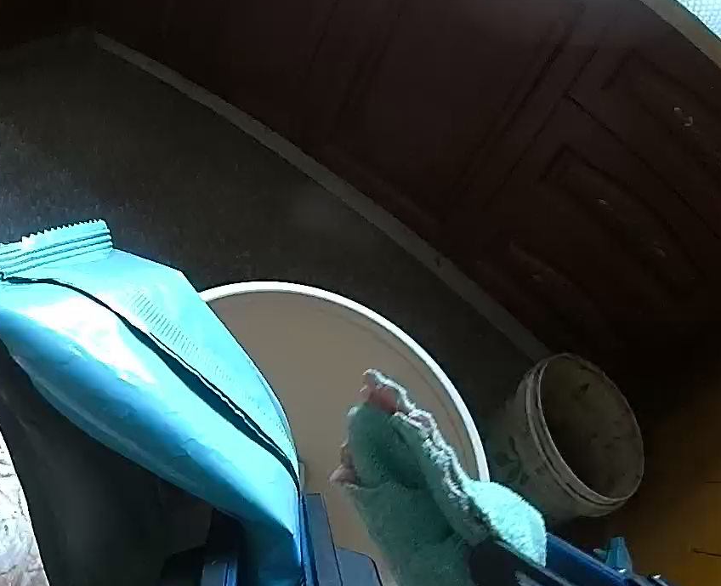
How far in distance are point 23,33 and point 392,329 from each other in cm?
143.8

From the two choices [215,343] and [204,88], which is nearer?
[215,343]

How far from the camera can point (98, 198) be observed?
0.99 metres

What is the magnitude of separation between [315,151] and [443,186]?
0.32 meters

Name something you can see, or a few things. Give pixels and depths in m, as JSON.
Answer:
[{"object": "teal wrapper", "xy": [138, 384], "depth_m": 0.079}]

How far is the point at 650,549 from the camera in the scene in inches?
26.67

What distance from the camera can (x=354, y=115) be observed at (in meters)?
1.12

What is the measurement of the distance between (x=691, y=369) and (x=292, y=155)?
1.03 meters

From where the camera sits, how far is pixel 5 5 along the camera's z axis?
1019mm

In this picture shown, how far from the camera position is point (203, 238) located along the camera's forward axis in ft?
3.35

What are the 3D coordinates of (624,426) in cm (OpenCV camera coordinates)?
(48.8, 21.5, 84.8)

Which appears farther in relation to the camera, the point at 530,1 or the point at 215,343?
the point at 530,1

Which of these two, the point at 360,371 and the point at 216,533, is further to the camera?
the point at 360,371

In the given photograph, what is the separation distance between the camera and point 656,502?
0.76 meters

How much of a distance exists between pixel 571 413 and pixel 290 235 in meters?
0.68

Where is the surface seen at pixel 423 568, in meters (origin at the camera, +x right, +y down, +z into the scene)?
(0.027, 0.101, 0.176)

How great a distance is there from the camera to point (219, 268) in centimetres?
98.9

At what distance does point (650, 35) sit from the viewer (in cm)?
72.2
